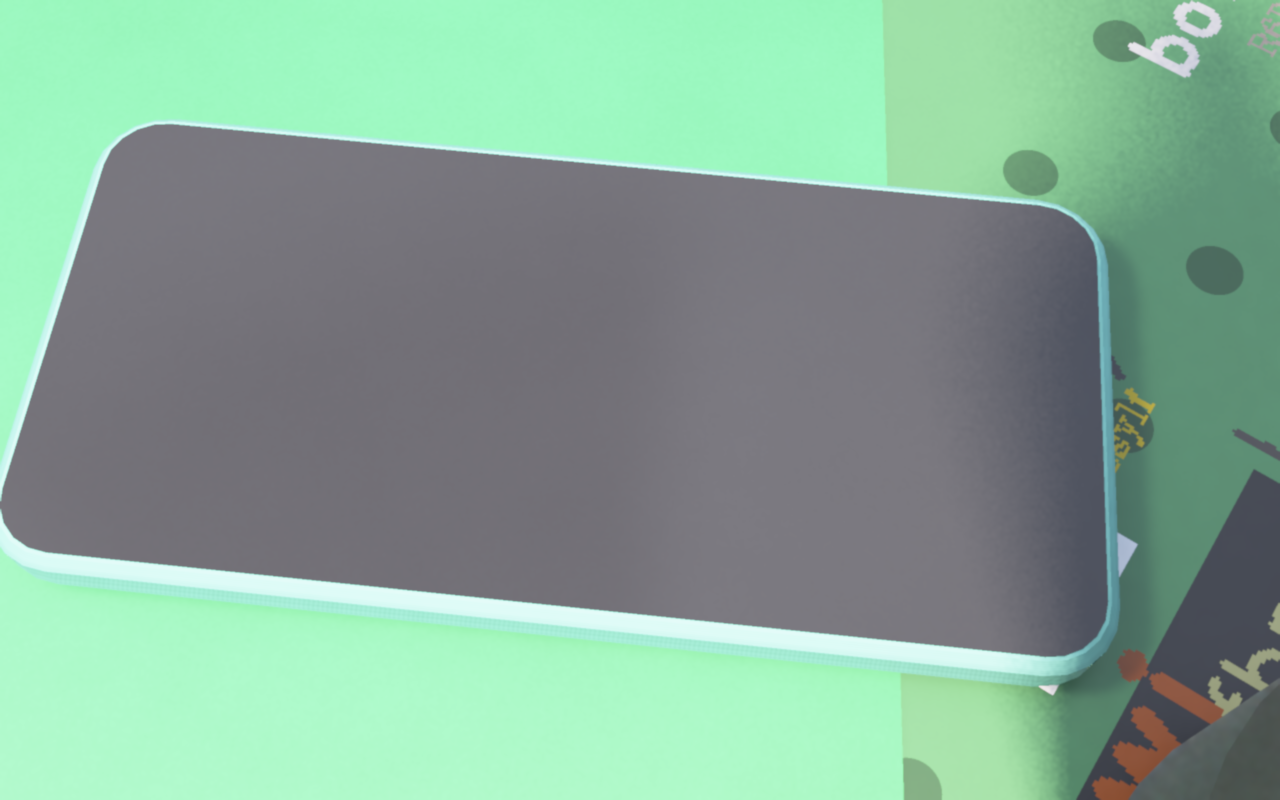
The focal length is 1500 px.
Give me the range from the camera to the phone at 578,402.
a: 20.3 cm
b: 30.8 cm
a: 20.3 cm
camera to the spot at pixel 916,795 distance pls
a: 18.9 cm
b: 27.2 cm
a: 18.9 cm
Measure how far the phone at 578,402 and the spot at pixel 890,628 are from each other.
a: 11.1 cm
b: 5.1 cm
b: 5.1 cm
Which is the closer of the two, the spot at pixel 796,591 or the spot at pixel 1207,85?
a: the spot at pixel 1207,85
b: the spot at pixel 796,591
b: the spot at pixel 796,591
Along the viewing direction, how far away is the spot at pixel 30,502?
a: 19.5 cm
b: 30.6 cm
a: 19.5 cm
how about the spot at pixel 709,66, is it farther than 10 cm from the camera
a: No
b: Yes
b: Yes
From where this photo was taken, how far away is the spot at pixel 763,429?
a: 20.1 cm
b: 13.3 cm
a: 20.1 cm
